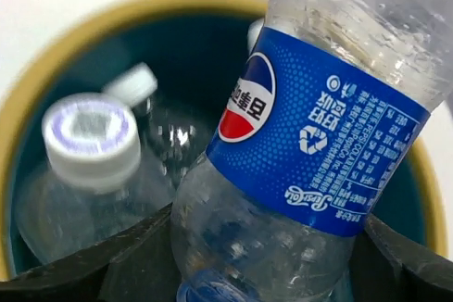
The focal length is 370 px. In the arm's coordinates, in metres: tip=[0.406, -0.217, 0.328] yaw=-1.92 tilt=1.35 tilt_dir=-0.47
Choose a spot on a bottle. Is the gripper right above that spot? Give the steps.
Bottle: pixel (97, 185)
Spot straight below the gripper: (266, 211)
Error right in the image ≈ -0.063 m
Error up in the image ≈ 0.001 m
Image right, in the arm's axes = (cos(yaw), sin(yaw)) = (cos(-1.92), sin(-1.92)) = (-0.342, -0.940)
Image up, in the arm's axes = (-sin(yaw), cos(yaw)) = (0.940, -0.342)
Move = error right × image right + error up × image up = -0.063 × (-0.342, -0.940) + 0.001 × (0.940, -0.342) = (0.022, 0.059) m
New position = tip + move = (0.406, -0.217) + (0.022, 0.059) = (0.428, -0.158) m
Distance to move = √(0.022² + 0.059²) = 0.063 m
Lined up (within 0.02 m)? 0.063 ≥ 0.02, so no
